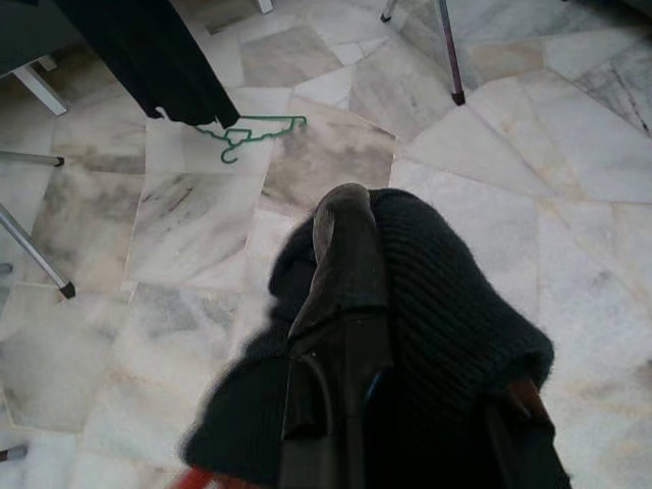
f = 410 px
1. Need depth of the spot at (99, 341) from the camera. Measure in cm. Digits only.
86.9
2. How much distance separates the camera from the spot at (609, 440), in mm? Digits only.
689
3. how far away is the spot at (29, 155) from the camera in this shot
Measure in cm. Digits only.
98.6
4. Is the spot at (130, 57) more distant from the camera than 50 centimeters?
yes
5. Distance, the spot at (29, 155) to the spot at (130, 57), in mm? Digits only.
473
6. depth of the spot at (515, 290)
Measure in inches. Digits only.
31.7
